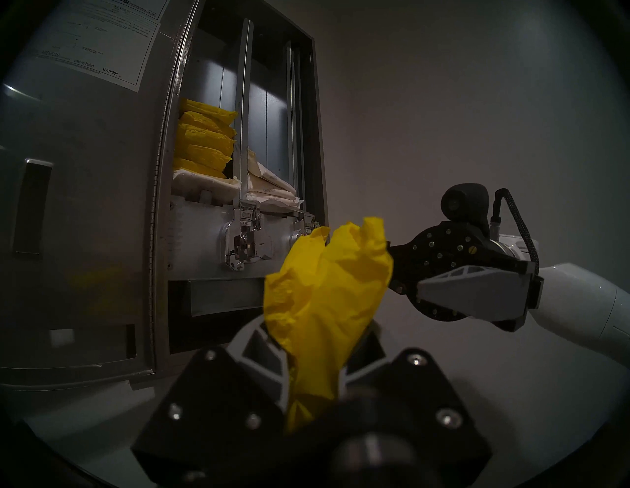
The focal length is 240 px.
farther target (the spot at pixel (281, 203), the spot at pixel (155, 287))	the spot at pixel (281, 203)
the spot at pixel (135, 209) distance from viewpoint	9.3 inches
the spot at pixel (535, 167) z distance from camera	18.3 inches
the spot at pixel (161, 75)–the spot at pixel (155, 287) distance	10.6 inches
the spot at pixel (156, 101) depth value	10.2 inches
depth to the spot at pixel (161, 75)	10.4 inches
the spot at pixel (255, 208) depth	13.4 inches
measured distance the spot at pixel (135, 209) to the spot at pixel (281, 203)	8.0 inches
